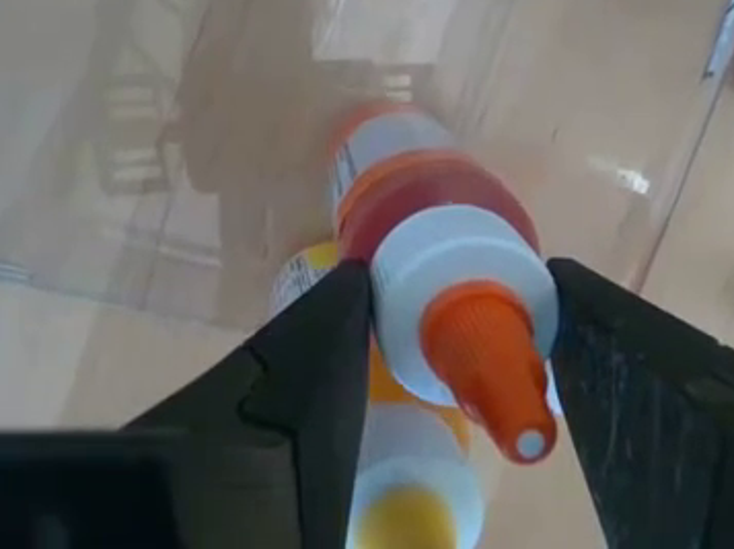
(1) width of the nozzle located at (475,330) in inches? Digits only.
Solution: 0.5
